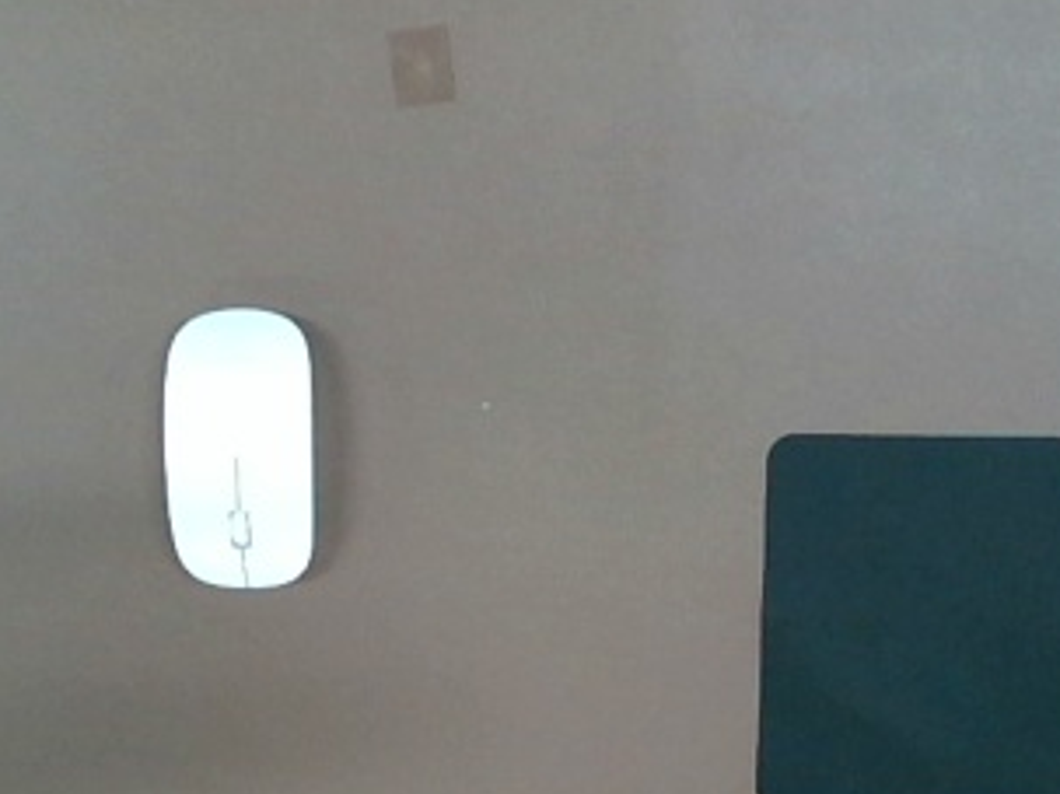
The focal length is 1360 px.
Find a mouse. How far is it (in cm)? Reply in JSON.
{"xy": [239, 369], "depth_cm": 53.3}
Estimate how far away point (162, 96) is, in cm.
53.1
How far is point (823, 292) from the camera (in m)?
0.55
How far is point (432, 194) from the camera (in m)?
0.54
